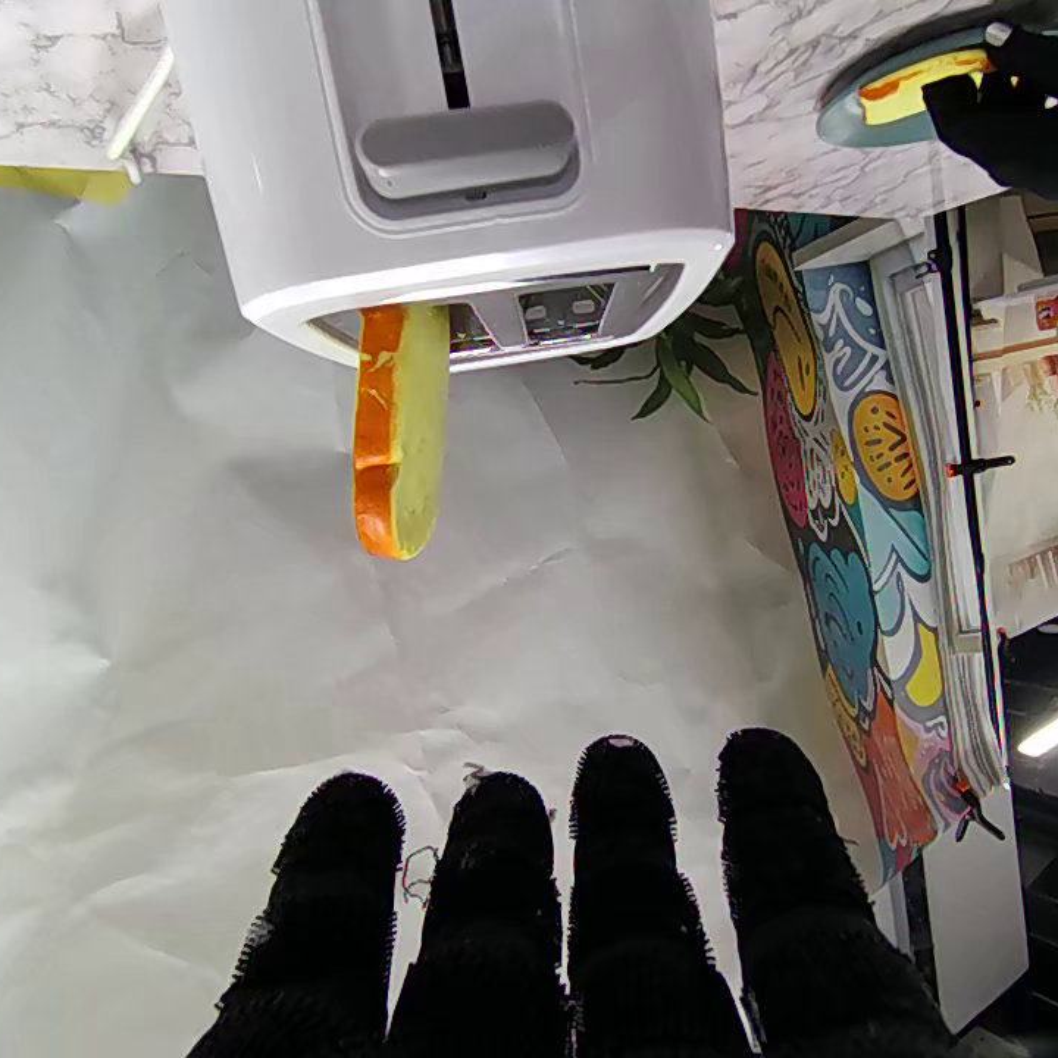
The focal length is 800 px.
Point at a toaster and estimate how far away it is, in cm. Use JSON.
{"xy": [456, 160], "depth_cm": 17.0}
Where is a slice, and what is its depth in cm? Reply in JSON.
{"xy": [401, 428], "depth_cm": 24.5}
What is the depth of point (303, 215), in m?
0.180
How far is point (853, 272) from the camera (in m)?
1.362
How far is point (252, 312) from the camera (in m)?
0.196
